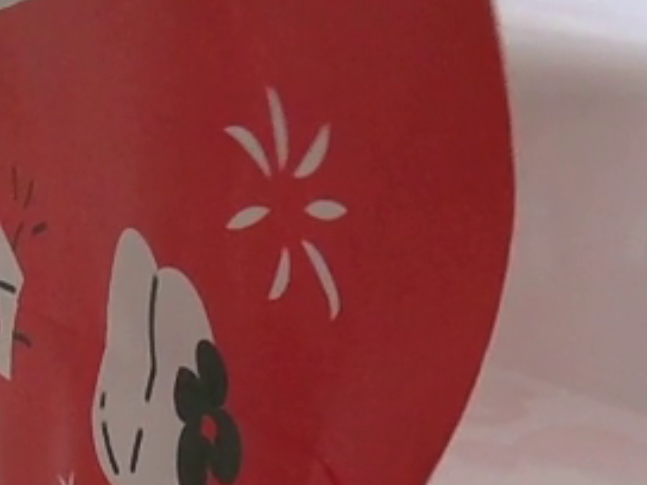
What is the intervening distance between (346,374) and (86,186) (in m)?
0.07

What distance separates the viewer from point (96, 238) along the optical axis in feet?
0.45

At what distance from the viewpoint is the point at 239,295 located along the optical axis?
98mm

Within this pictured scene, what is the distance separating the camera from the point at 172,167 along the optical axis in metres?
0.11

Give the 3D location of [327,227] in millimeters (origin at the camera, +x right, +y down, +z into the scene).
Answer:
(0, -1, 85)

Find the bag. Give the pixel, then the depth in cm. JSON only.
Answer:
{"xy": [239, 217], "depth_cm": 9.9}

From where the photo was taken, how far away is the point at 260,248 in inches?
3.72

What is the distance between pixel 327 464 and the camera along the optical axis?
0.08 metres

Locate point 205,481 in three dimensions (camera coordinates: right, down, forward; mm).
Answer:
(-13, 27, 104)

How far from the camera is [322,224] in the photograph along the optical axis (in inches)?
3.35

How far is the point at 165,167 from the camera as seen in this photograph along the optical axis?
4.54 inches

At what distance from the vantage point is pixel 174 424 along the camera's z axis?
11.2 centimetres
